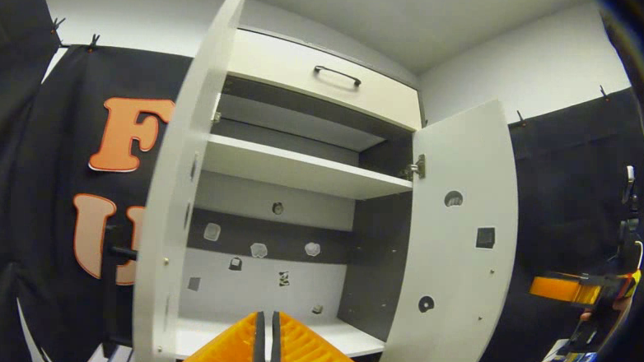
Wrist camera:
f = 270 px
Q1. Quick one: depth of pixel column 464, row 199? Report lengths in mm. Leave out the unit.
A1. 466

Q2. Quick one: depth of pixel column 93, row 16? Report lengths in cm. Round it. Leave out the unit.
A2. 79

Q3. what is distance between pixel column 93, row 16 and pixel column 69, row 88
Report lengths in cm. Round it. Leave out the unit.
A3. 84

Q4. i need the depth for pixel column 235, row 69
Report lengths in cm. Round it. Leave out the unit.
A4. 46

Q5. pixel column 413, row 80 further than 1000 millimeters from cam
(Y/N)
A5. Y

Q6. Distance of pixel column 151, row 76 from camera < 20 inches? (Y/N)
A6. N

